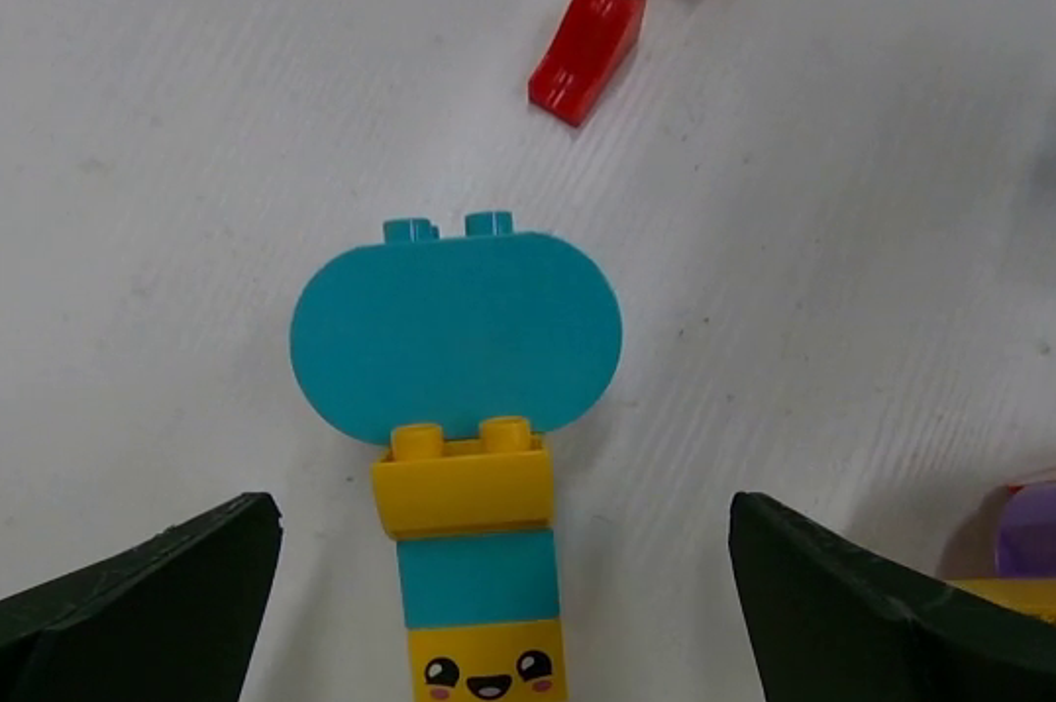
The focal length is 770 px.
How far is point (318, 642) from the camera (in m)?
0.19
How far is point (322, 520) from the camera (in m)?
0.19
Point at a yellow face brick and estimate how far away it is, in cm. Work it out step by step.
Position in the image: (475, 669)
Edges: (410, 673), (561, 662)
Span in the image = sqrt((561 - 410)**2 + (673 - 662)**2) = 151 px
Physical span ~ 3.1 cm
Distance from the camera = focal length * physical span / span in the image = 770 * 3.1 / 151 = 15.8 cm
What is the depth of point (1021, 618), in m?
0.08
